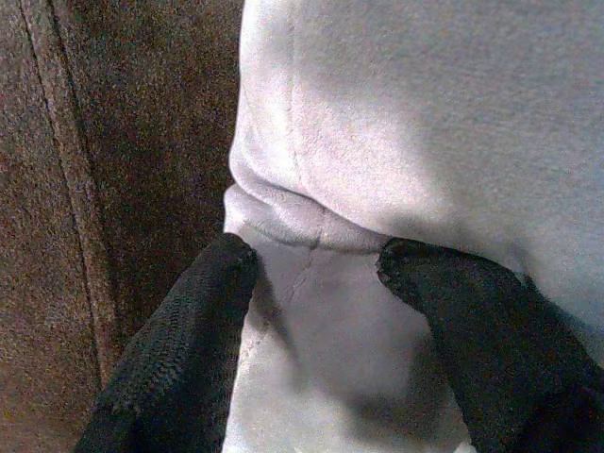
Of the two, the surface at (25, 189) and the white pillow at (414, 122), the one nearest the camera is the white pillow at (414, 122).
